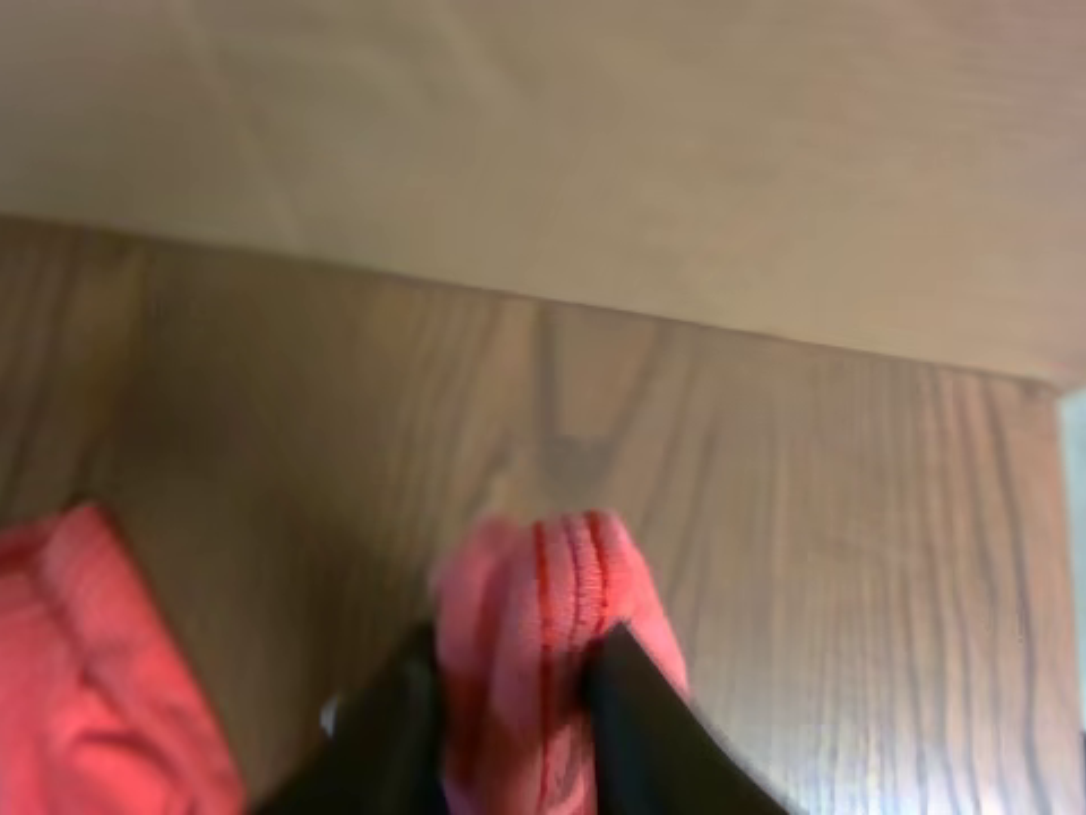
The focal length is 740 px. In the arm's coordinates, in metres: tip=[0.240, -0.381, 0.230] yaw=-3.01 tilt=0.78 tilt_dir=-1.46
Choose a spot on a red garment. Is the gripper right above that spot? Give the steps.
Red garment: pixel (12, 632)
Where the gripper would land: (509, 673)
Offset right in the image ≈ -0.195 m
Offset up in the image ≈ 0.013 m
Image right, in the arm's axes = (cos(yaw), sin(yaw)) = (cos(-3.01), sin(-3.01)) = (-0.991, -0.131)
Image up, in the arm's axes = (-sin(yaw), cos(yaw)) = (0.131, -0.991)
Move = offset right × image right + offset up × image up = -0.195 × (-0.991, -0.131) + 0.013 × (0.131, -0.991) = (0.195, 0.013) m
New position = tip + move = (0.240, -0.381) + (0.195, 0.013) = (0.435, -0.368) m
Distance to move = √(0.195² + 0.013²) = 0.195 m
Lined up (within 0.02 m)? 0.195 ≥ 0.02, so no
